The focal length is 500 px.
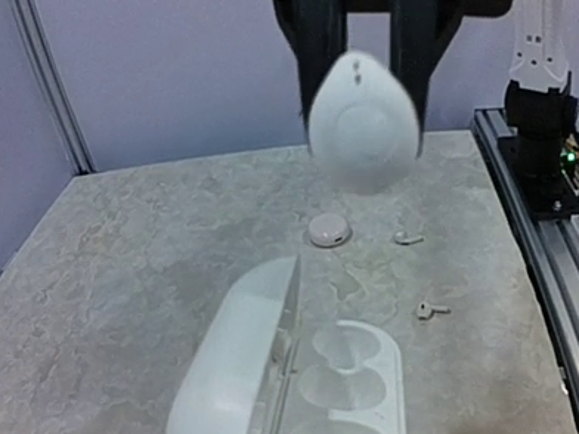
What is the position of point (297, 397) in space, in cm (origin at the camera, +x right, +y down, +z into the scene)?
(0.1, 3.2, 8.5)

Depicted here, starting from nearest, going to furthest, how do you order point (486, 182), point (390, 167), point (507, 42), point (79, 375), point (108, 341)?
1. point (390, 167)
2. point (79, 375)
3. point (108, 341)
4. point (486, 182)
5. point (507, 42)

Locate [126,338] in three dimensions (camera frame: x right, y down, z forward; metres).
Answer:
(-0.177, 0.129, 0.513)

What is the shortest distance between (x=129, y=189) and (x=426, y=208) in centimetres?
47.2

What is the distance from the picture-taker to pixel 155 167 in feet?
2.754

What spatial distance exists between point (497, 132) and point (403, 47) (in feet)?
2.363

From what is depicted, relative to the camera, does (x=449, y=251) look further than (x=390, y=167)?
Yes

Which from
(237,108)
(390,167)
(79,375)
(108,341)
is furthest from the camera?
(237,108)

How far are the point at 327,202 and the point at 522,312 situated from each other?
295 mm

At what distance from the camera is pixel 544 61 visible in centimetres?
48.0

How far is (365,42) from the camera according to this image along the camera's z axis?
73.3cm

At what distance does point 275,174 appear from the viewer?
73.6cm

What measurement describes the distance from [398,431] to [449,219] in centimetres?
52.8

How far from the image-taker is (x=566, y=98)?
51.0 cm

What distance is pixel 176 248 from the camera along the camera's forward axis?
2.068 feet

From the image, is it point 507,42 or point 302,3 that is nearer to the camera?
point 302,3

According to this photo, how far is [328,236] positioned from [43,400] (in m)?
0.363

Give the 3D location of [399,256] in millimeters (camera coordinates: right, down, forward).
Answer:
(120, 43, 540)

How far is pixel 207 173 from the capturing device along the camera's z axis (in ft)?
2.579

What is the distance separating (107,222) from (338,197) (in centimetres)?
34.7

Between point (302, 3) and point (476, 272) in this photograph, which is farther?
point (476, 272)

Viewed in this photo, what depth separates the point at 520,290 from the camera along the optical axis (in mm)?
461

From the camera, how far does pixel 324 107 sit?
0.230 ft
